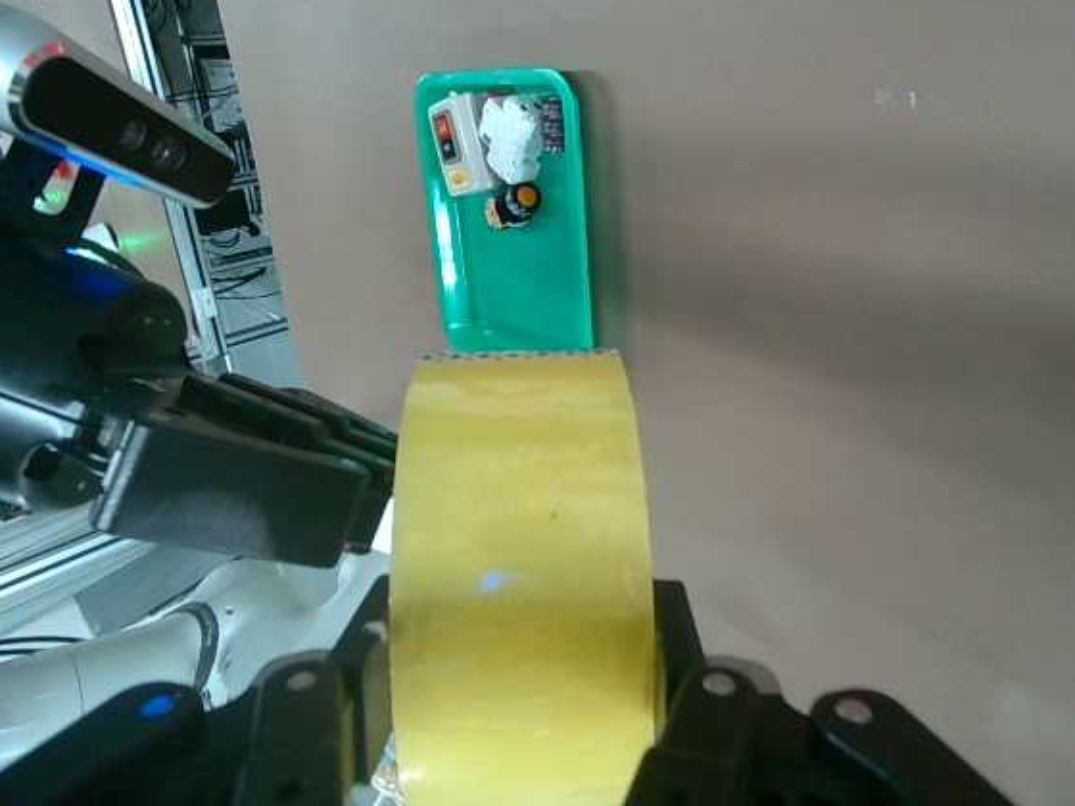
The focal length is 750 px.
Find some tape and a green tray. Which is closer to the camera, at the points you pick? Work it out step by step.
Tape: at (523, 651), depth ≈ 13.3 cm
Green tray: at (513, 286), depth ≈ 85.2 cm
Depths: 13.3 < 85.2
Closer: tape
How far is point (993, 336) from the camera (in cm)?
49.2
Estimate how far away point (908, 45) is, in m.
0.475
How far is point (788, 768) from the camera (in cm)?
10.4
